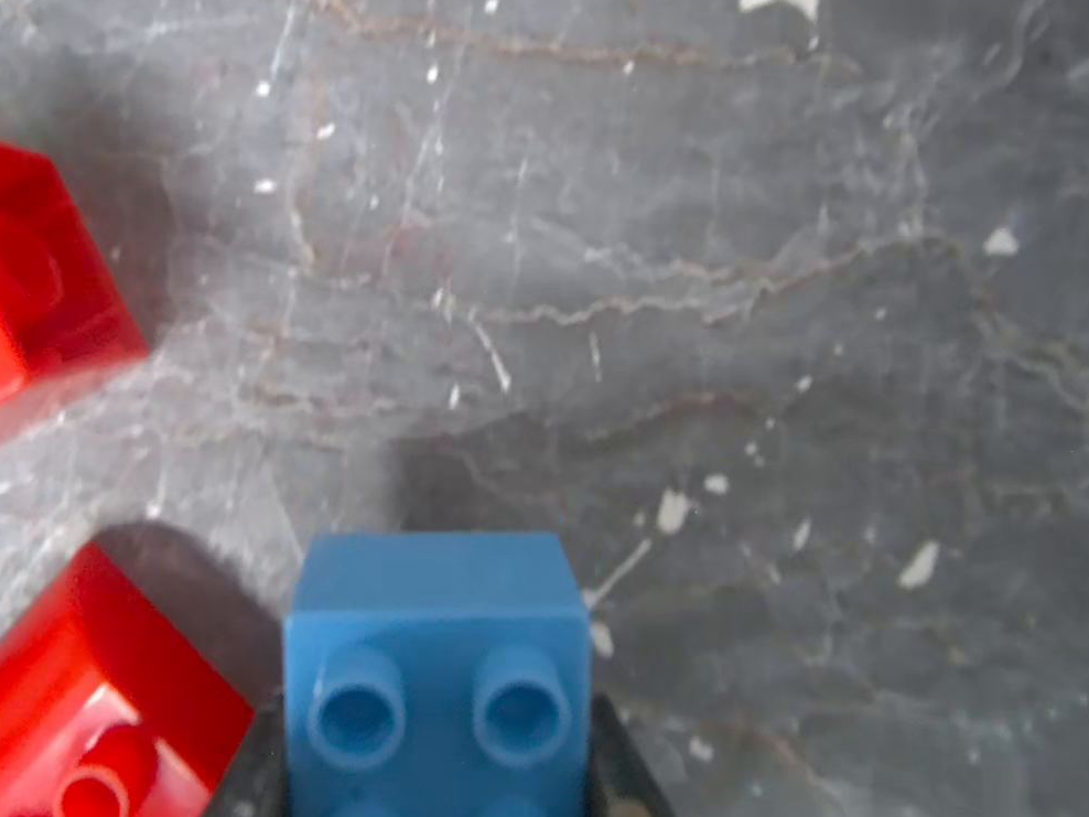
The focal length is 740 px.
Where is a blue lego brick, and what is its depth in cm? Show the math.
Position in the image: (440, 626)
Endpoints: (287, 749), (588, 749)
Size in pixels = 588 - 287 = 301 px
True size ~ 3.0 cm
Depth = focal length * true size / size in pixels = 740 * 3.0 / 301 = 7.4 cm
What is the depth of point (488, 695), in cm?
7.1
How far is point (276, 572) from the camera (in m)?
0.11
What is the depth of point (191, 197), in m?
0.11
